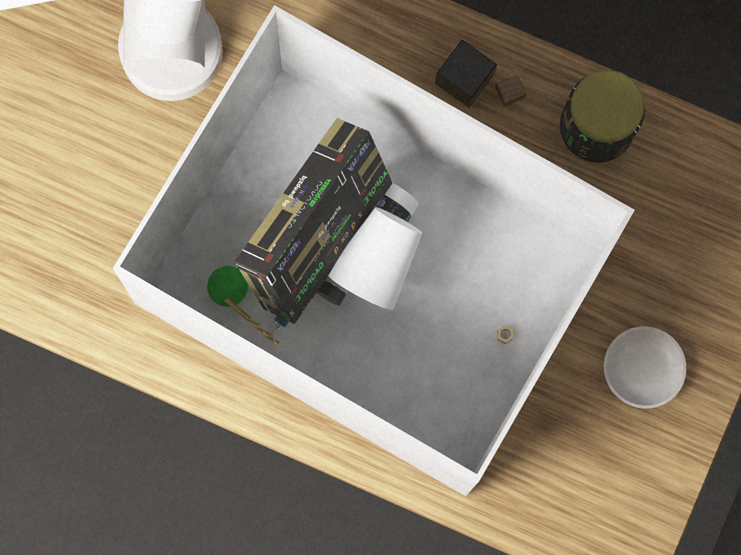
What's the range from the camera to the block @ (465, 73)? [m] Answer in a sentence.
Judging by eye, the block @ (465, 73) is 2.25 m from the camera.
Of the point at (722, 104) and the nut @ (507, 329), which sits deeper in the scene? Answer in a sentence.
As for the point at (722, 104) and the nut @ (507, 329), the farther away is the point at (722, 104).
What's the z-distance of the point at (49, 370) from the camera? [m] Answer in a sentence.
Judging by eye, the point at (49, 370) is 2.99 m from the camera.
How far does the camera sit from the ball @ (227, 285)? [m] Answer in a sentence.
The depth of the ball @ (227, 285) is 2.21 m.
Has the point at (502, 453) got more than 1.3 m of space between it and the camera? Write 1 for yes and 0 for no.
1
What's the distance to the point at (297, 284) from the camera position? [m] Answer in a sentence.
In camera coordinates, the point at (297, 284) has a depth of 2.11 m.
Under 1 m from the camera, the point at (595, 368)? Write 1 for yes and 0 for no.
0
